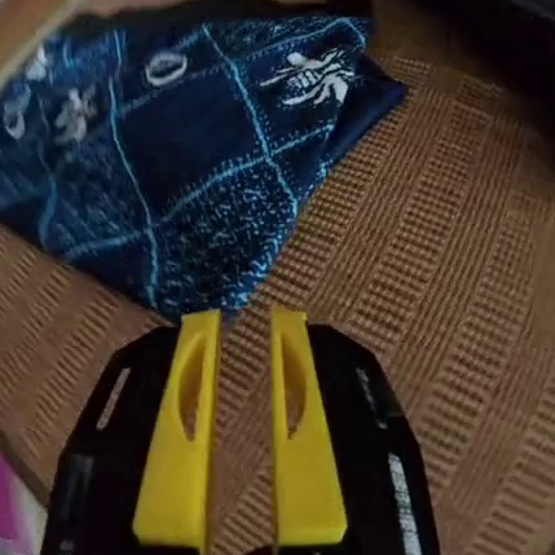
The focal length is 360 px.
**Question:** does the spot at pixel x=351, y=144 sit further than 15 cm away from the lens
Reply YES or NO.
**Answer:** YES

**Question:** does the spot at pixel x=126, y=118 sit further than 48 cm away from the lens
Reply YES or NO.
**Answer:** NO

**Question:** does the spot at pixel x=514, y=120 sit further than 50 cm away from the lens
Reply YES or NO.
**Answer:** NO

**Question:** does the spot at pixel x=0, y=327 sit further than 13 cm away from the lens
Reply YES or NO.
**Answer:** YES

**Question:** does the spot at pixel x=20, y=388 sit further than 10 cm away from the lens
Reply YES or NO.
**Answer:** YES

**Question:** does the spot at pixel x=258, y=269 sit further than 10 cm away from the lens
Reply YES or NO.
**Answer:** YES

